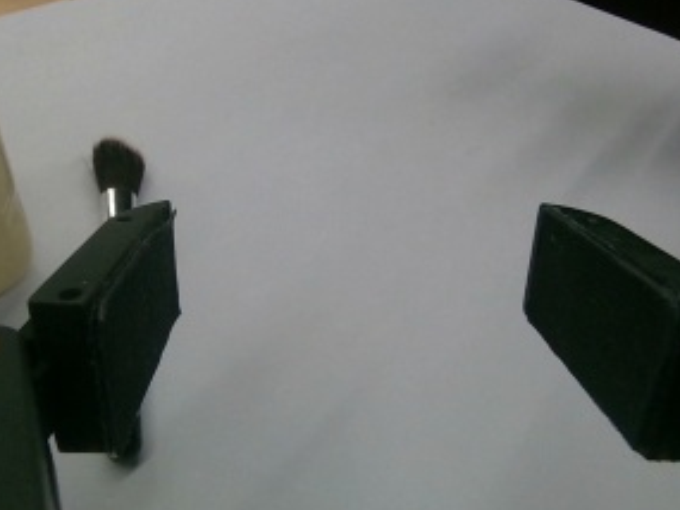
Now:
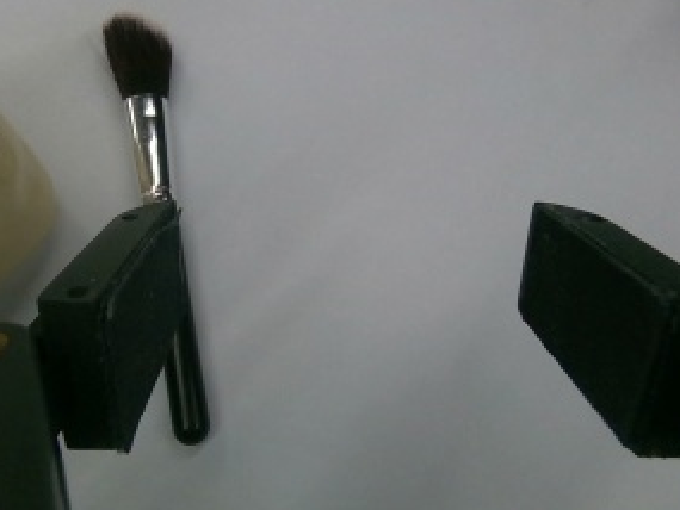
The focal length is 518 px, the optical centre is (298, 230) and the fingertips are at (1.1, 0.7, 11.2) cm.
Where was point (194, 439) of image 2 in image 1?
[131, 464]
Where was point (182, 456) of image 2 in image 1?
[110, 480]
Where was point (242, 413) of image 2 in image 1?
[189, 438]
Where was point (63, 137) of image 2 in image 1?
[46, 221]
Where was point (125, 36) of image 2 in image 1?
[109, 150]
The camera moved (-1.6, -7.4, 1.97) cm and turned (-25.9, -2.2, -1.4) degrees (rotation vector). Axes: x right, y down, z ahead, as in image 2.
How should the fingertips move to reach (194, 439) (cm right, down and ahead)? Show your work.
Match in image 1: (131, 464)
Lens distortion: small
Without the rotation = (131, 464) rotated by (25.9, 2.2, 1.4) degrees = (164, 211)
Parallax in y = 211 − 439 = -228 px
Pixels from centre = 211 − 230 = -19 px
Depth = (focal length × move down − pixels from centre × move ahead) ÷ parallax = (518 × (-7.4) − (-19) × 1.97) ÷ (-228) = (-3833.2 − (-37.43)) ÷ (-228) = -3795.77 ÷ (-228) = 16.6 cm
Right of the camera = (x − centre x) × depth ÷ focal length = (194 − 298) × 16.6 ÷ 518 = -3.3 cm
Down from the camera = (y − centre y) × depth ÷ focal length = (439 − 230) × 16.6 ÷ 518 = 6.7 cm
Offset = (right, down, depth) − fingertips = (-3.3, 6.7, 16.6) − (1.1, 0.7, 11.2) = (-4.4, 6.0, 5.4) cm
Between the fingers? no
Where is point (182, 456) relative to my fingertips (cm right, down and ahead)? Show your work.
Match in image 1: (110, 480)
Lens distortion: small
Without the rotation = (110, 480) rotated by (25.9, 2.2, 1.4) degrees = (147, 224)
Parallax in y = 224 − 456 = -232 px
Pixels from centre = 224 − 230 = -6 px
Depth = (focal length × move down − pixels from centre × move ahead) ÷ parallax = (518 × (-7.4) − (-6) × 1.97) ÷ (-232) = (-3833.2 − (-11.82)) ÷ (-232) = -3821.38 ÷ (-232) = 16.5 cm
Right of the camera = (x − centre x) × depth ÷ focal length = (182 − 298) × 16.5 ÷ 518 = -3.7 cm
Down from the camera = (y − centre y) × depth ÷ focal length = (456 − 230) × 16.5 ÷ 518 = 7.2 cm
Offset = (right, down, depth) − fingertips = (-3.7, 7.2, 16.5) − (1.1, 0.7, 11.2) = (-4.8, 6.5, 5.3) cm
Between the fingers? no
